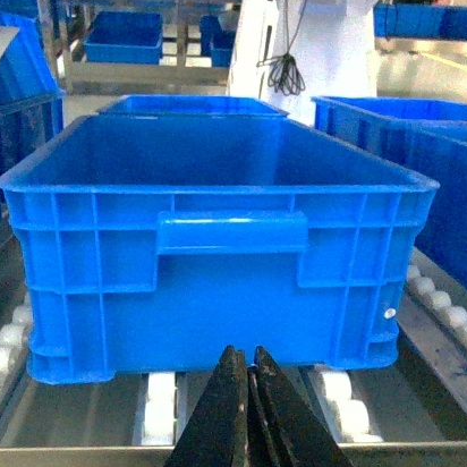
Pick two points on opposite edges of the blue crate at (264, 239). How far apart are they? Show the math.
Physical span ≈ 28.5 cm
Edges: (23, 252), (417, 231)
Span in the image = √((417 − 23)² + (252 − 231)²) = 395 px
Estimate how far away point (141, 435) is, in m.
0.33
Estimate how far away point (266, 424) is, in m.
0.08
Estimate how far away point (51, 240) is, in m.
0.31
